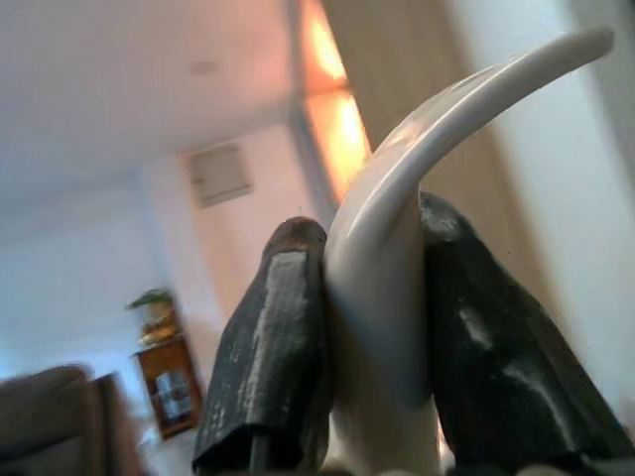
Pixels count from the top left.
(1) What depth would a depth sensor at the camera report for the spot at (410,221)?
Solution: roughly 6.4 cm
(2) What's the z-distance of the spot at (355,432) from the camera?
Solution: roughly 7.4 cm
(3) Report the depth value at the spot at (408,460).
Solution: roughly 7.2 cm
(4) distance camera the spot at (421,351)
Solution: roughly 6.9 cm
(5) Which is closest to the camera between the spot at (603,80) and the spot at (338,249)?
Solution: the spot at (338,249)
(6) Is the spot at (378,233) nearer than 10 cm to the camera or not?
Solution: yes
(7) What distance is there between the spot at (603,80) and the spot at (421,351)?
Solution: roughly 113.8 cm
